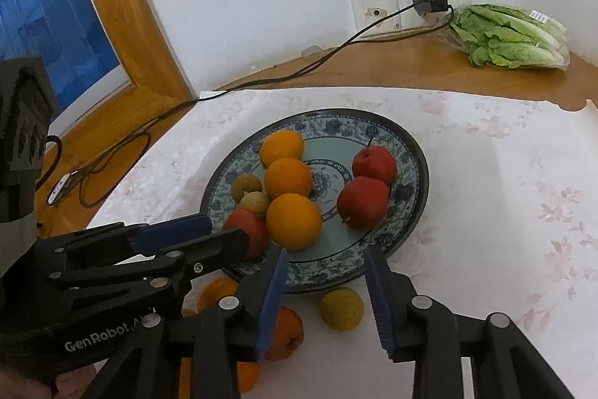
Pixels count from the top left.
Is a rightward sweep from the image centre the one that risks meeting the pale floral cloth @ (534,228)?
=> Yes
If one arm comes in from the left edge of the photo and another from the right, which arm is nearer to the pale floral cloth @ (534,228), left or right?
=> Right
